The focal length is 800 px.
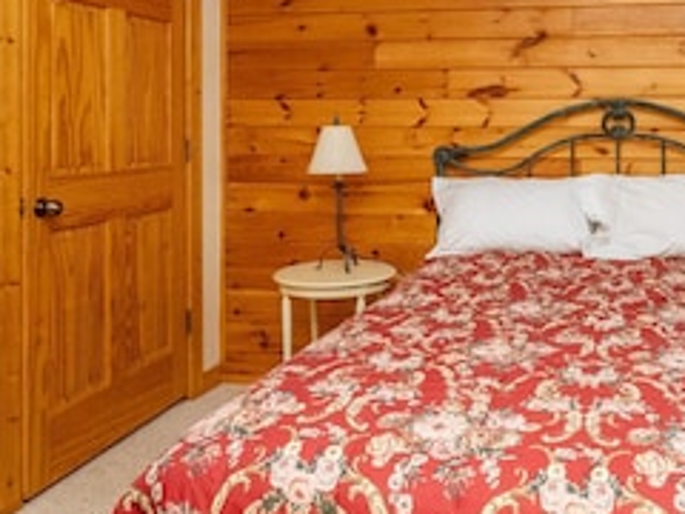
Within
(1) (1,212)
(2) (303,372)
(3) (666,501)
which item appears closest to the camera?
(3) (666,501)

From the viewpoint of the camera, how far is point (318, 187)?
3.66 m

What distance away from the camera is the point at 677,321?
1973 millimetres

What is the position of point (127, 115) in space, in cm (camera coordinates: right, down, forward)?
(-80, -55, 309)

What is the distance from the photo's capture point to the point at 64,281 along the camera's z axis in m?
2.87

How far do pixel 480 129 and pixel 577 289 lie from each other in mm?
1223

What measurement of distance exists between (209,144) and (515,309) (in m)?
1.94

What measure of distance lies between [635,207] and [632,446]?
1779 mm

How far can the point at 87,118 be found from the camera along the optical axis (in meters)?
2.88

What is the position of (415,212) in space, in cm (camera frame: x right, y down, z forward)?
(34, -21, 354)

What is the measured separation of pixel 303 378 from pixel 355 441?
0.31 m

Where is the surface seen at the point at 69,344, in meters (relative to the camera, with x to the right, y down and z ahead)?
(-0.91, 0.27, 2.92)

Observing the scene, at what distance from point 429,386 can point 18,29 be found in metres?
1.80

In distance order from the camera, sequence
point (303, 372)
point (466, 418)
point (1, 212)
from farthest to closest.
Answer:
point (1, 212), point (303, 372), point (466, 418)

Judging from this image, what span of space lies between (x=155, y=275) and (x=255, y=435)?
2030 mm

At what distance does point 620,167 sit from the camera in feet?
10.6

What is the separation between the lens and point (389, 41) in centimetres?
346

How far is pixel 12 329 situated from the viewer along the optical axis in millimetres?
2656

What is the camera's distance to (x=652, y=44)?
311 cm

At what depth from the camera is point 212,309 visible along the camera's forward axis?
381cm

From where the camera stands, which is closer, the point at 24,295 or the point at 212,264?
the point at 24,295

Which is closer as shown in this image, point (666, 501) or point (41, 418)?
point (666, 501)

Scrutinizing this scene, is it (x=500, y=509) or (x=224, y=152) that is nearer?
(x=500, y=509)
